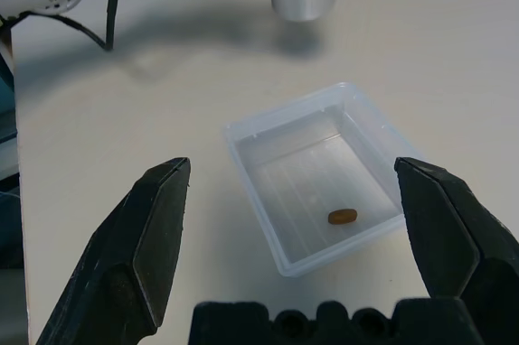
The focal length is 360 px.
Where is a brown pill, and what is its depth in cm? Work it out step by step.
Position in the image: (343, 216)
Edge pixels: (328, 216), (356, 216)
Size in pixels = 356 - 328 = 28 px
Actual size ~ 1.9 cm
Distance from the camera = focal length * actual size / size in pixels = 360 * 1.9 / 28 = 24.4 cm
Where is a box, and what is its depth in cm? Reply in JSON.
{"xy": [319, 177], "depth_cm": 27.6}
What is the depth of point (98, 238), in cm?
8.7
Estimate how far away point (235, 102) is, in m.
0.34
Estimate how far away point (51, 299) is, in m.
0.23
